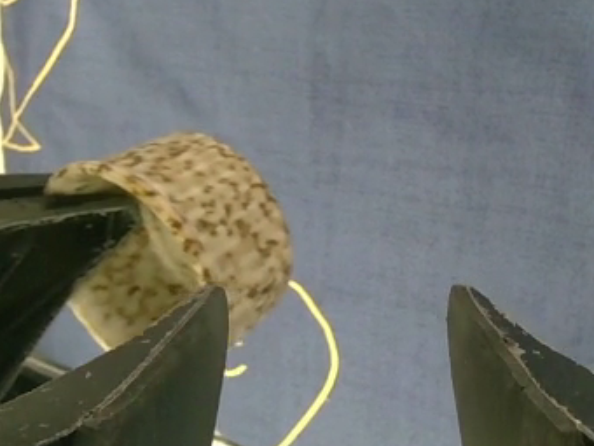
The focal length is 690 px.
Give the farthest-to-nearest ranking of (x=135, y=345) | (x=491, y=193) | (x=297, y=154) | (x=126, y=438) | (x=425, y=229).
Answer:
(x=297, y=154) → (x=425, y=229) → (x=491, y=193) → (x=135, y=345) → (x=126, y=438)

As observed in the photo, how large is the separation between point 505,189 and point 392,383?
0.141 metres

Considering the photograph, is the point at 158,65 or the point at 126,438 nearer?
the point at 126,438

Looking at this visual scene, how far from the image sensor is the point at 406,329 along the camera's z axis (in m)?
0.401

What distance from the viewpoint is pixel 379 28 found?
1.222ft

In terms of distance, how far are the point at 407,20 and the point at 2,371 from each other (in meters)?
0.263

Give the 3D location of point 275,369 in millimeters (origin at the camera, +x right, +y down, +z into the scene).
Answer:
(-14, 98, 464)

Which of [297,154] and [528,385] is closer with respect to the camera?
[528,385]

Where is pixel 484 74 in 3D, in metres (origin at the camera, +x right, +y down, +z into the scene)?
(0.097, -0.077, 0.344)

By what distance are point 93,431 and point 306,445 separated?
0.408 meters

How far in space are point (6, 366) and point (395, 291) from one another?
0.793ft

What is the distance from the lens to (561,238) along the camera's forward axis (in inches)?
13.37

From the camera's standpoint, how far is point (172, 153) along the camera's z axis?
19.8cm

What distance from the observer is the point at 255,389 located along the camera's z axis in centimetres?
47.7

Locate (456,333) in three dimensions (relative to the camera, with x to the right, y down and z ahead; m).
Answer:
(0.032, 0.022, 0.135)

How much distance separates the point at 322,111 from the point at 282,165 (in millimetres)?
45

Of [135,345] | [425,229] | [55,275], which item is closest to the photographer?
[135,345]

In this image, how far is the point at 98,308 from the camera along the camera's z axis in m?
0.218

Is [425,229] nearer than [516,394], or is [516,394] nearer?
[516,394]

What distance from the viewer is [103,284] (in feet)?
0.715

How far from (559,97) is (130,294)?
0.227 metres

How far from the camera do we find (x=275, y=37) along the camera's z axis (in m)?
0.411

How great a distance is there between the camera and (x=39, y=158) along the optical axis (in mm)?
550
